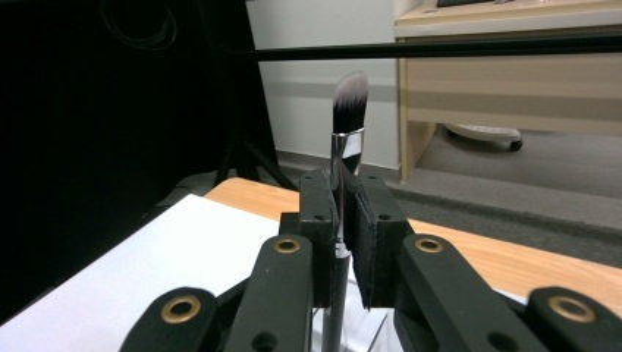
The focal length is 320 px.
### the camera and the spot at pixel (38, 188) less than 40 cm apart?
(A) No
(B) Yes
(A)

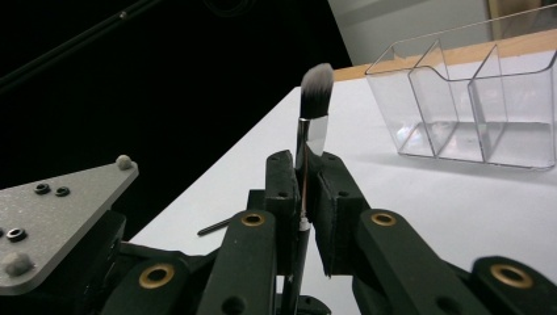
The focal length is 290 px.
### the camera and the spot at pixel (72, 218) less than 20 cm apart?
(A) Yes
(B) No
(A)

